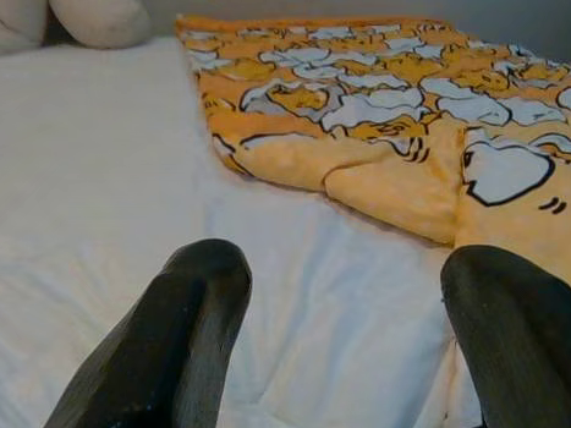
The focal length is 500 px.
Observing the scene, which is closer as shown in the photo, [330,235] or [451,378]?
[451,378]

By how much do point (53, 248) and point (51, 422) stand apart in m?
0.431

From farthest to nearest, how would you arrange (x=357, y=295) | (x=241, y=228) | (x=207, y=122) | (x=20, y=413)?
(x=207, y=122)
(x=241, y=228)
(x=357, y=295)
(x=20, y=413)

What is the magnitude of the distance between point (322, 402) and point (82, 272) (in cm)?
22.9

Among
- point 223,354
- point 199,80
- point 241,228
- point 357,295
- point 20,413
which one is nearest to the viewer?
point 223,354

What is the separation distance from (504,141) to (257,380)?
368 millimetres

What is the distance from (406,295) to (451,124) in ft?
1.303

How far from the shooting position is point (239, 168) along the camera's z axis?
0.588 metres

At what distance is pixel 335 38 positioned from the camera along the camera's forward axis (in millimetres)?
1218

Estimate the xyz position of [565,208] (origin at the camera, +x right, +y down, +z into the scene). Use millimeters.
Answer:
(236, -4, 410)

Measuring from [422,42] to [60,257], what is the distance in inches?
40.09

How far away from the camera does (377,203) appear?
1.595 feet

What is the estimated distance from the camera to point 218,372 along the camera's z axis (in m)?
0.083

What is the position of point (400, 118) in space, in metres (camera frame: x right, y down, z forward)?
(0.169, -0.141, 0.730)

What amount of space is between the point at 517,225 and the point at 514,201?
31 millimetres

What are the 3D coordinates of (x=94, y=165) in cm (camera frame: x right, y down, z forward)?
(-23.1, -5.8, 61.8)

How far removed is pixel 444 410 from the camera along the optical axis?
1.086 ft

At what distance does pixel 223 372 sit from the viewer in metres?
0.091

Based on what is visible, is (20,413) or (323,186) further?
(323,186)

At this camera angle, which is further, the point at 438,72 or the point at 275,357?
the point at 438,72

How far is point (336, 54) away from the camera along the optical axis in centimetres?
108.4

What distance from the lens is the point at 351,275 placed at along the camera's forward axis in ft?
1.375

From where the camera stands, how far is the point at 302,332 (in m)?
0.367
